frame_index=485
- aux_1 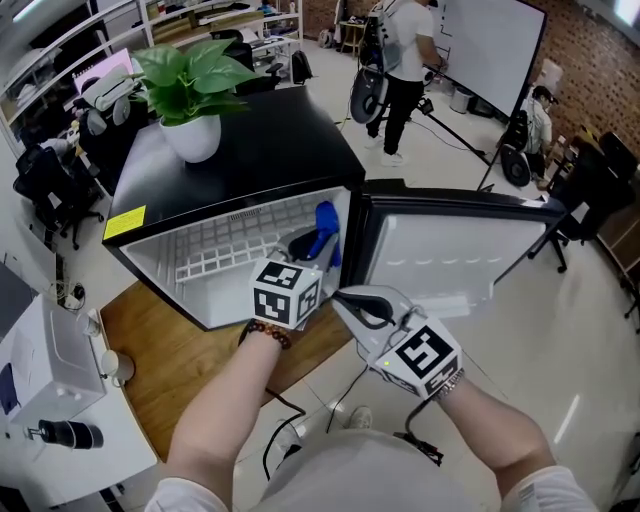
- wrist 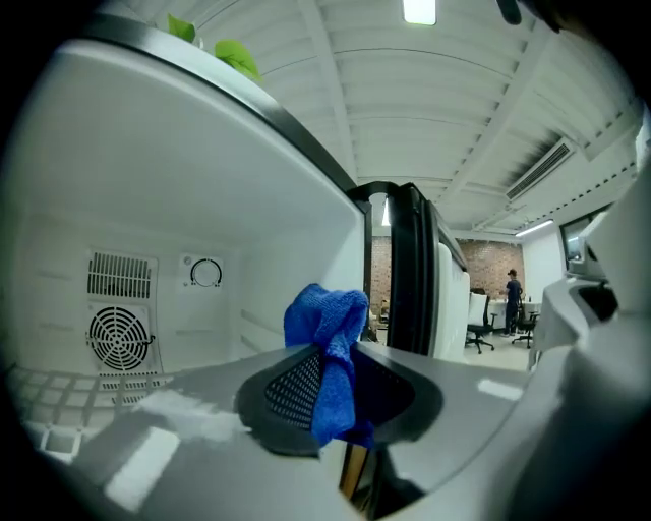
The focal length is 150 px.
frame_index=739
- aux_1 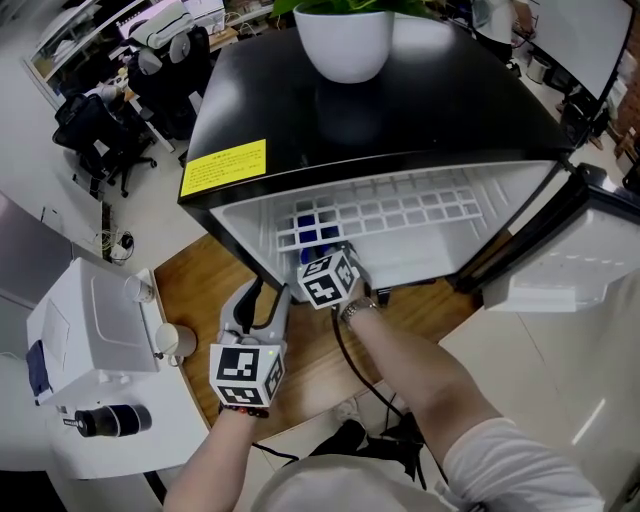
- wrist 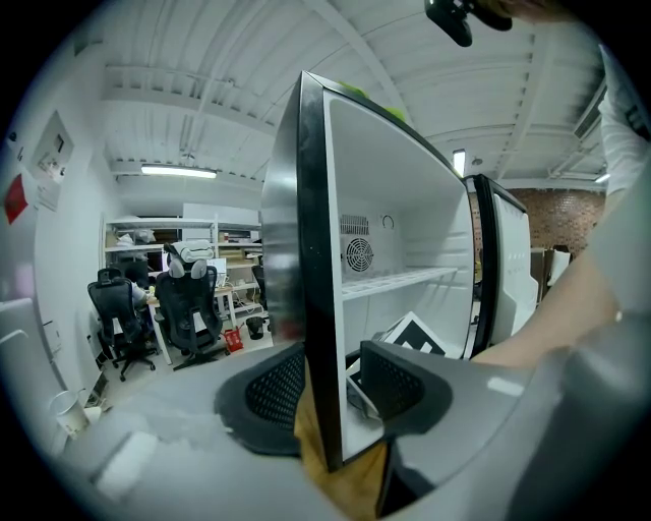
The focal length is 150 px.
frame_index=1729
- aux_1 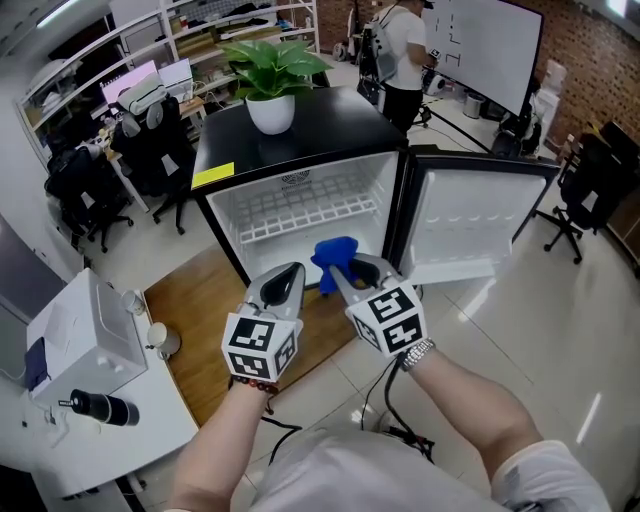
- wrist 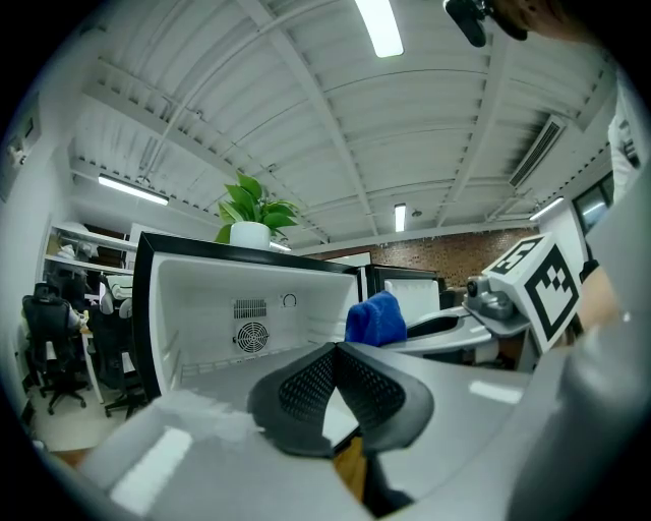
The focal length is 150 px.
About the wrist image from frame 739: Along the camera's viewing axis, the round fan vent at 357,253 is 14.2 in out.
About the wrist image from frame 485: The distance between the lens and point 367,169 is 83.1 in.
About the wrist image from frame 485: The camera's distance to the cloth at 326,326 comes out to 3.9 in.
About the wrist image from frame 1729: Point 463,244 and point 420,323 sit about 170.9 in from each other.
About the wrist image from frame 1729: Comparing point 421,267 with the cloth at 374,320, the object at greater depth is point 421,267.
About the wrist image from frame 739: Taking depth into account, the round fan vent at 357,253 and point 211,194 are 155.7 in apart.
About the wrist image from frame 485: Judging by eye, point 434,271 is 4.1 in from the camera.
